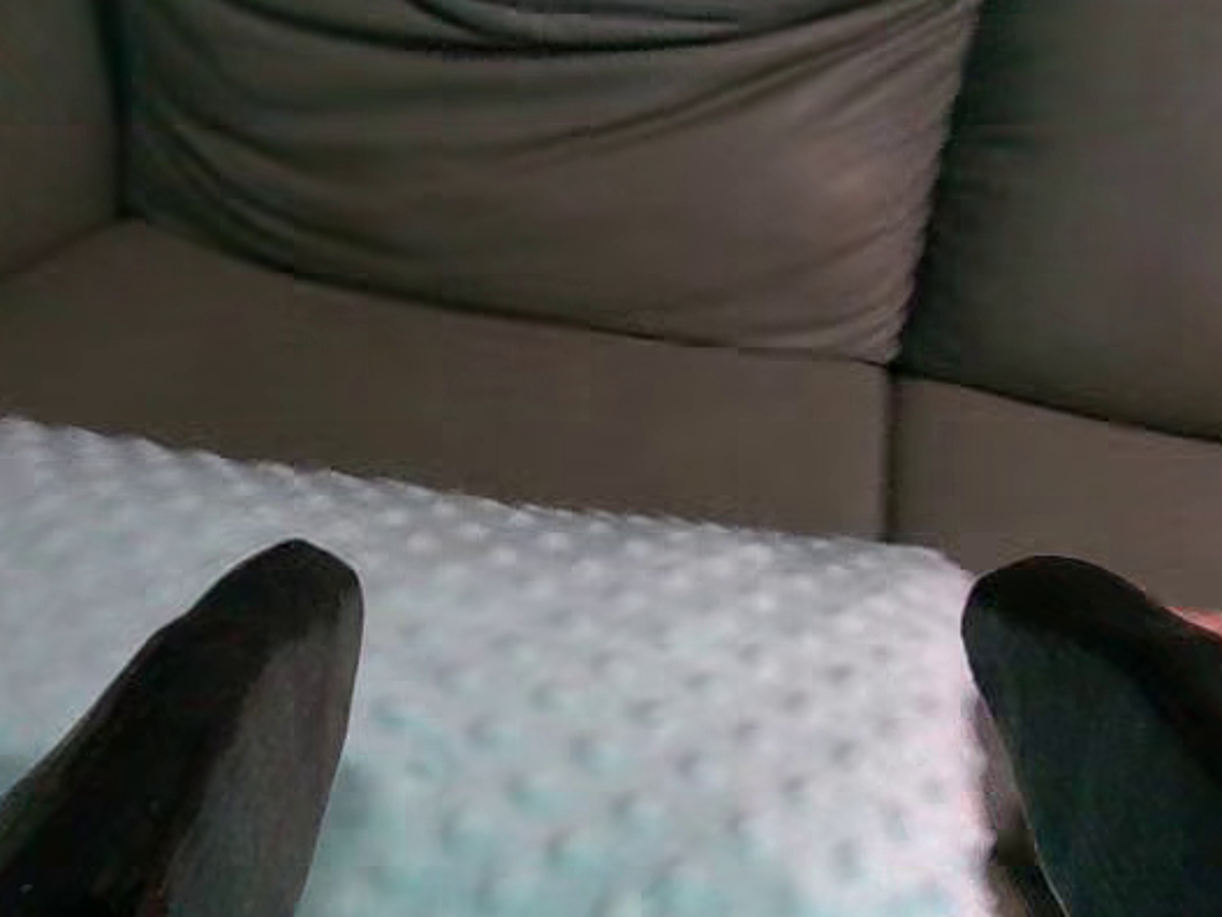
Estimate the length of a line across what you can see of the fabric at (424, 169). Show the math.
True size ≈ 49.3 cm
Edges: (128, 169), (936, 169)
Apparent size = 936 - 128 = 808 px
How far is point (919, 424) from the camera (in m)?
0.543
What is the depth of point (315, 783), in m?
0.091
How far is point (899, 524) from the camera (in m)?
0.486
